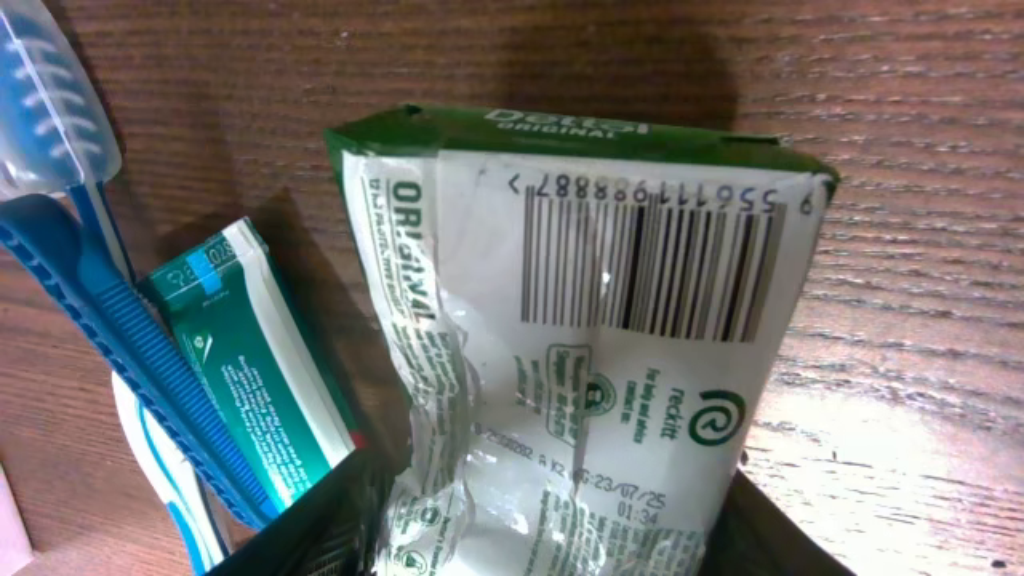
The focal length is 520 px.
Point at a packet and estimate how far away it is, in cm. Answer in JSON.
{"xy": [215, 290], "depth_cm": 10.2}
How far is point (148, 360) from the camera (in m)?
0.100
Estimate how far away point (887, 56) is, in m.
0.070
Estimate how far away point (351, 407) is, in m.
0.115
